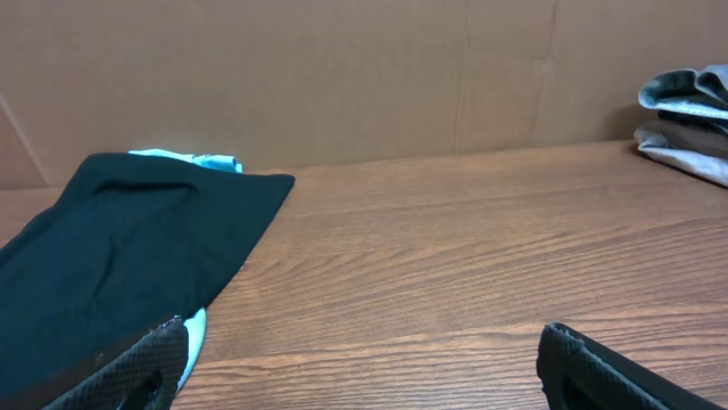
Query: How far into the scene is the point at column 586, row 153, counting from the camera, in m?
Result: 0.616 m.
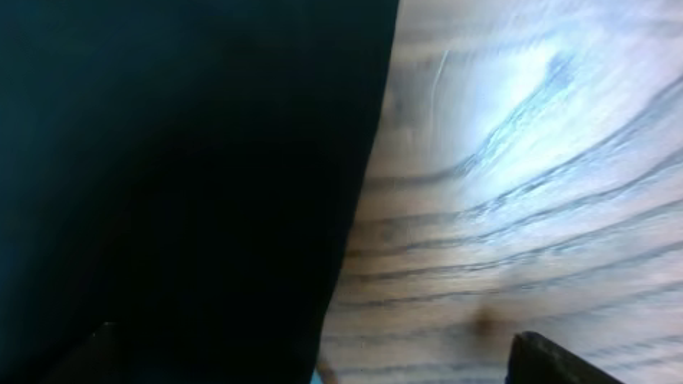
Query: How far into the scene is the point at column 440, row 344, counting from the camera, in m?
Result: 0.115 m.
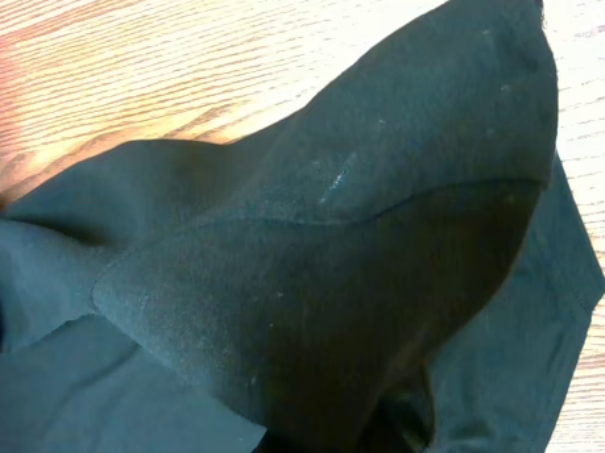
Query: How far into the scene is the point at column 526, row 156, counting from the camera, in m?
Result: 0.227 m.
